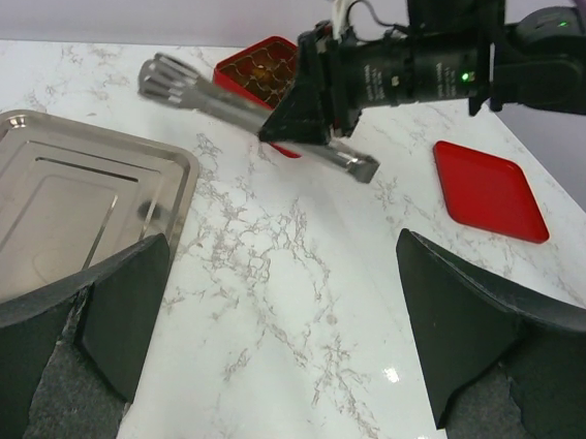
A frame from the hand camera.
- if the hand moves 20 in straight ahead, does it still fall short of the tray seen at x=53, y=193
- No.
- Is the target, the tray seen at x=53, y=193, left or right of where the fingers are? Reply in plain English.
- Should be left.
